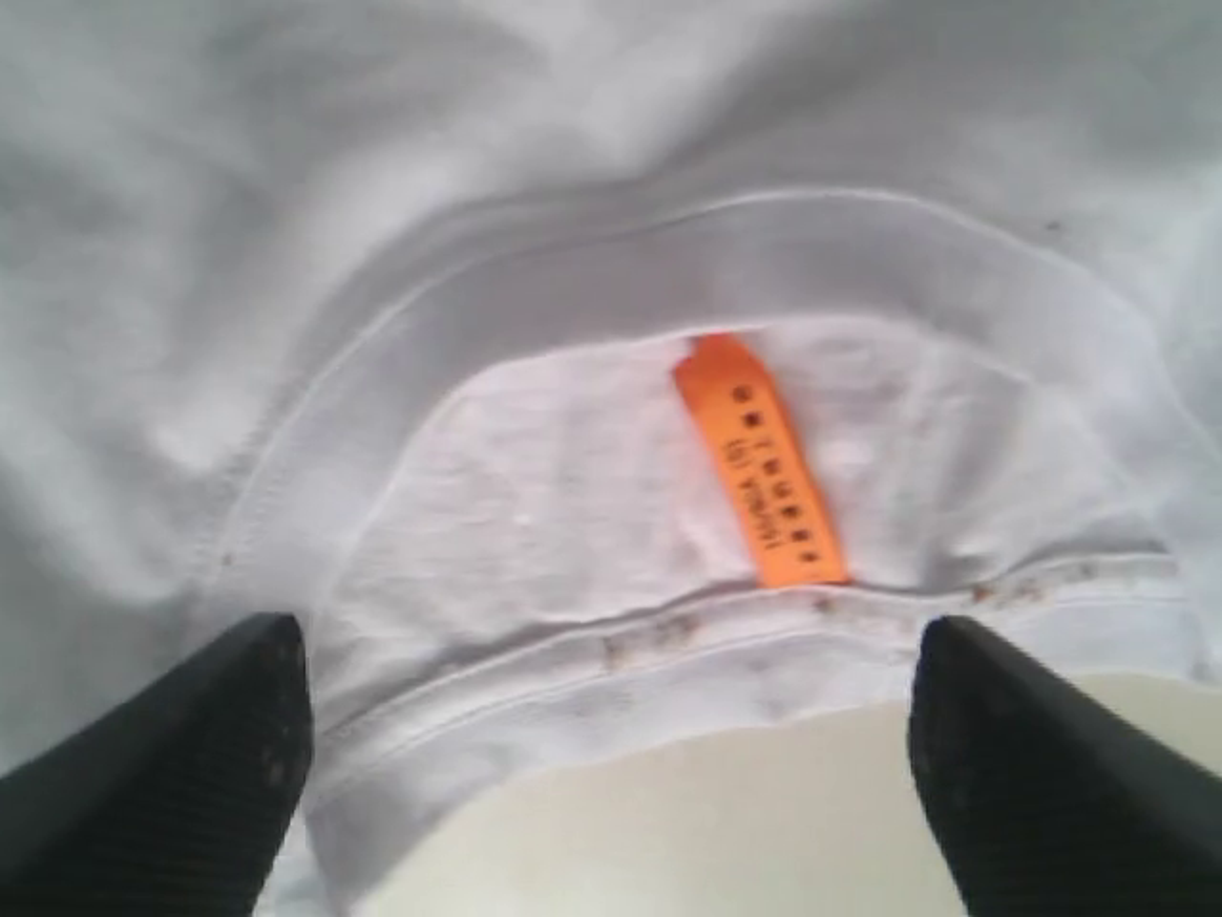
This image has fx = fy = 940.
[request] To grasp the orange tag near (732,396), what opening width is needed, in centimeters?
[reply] 1.4
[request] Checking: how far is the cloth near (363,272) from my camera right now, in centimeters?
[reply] 13.6
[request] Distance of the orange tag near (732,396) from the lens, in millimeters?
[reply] 140
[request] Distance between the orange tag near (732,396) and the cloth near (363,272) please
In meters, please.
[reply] 0.057
